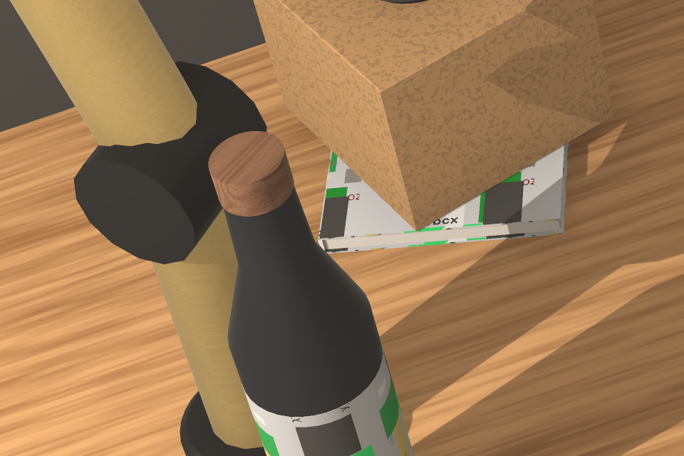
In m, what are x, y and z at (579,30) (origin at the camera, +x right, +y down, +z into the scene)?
(0.115, -0.096, 1.247)

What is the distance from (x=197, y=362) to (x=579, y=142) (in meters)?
0.278

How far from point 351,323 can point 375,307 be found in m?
0.215

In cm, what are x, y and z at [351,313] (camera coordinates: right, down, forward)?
(0.4, 3.4, 103.1)

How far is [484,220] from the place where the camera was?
1257mm

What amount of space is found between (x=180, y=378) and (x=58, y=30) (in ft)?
0.938

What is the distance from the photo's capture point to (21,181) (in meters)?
1.370

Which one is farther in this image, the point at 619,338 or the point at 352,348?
the point at 619,338

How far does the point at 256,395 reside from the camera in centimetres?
104.7

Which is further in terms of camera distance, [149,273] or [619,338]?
[149,273]

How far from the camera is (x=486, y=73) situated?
123.0cm

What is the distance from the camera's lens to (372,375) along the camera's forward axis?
104.9 cm

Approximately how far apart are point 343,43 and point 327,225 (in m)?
0.100

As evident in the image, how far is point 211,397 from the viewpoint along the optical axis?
1130 millimetres

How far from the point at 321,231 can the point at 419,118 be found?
3.53 inches

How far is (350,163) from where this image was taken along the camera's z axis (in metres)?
1.301

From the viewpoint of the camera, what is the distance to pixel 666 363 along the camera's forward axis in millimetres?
1180

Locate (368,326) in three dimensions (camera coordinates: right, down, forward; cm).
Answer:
(1.1, 4.0, 103.9)

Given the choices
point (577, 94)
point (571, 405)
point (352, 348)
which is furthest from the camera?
point (577, 94)

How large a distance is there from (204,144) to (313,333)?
0.089 meters

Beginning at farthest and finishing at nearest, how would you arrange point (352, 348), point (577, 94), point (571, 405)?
point (577, 94) → point (571, 405) → point (352, 348)

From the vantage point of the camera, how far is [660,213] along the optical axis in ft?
4.104

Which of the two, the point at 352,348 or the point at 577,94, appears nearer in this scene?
the point at 352,348
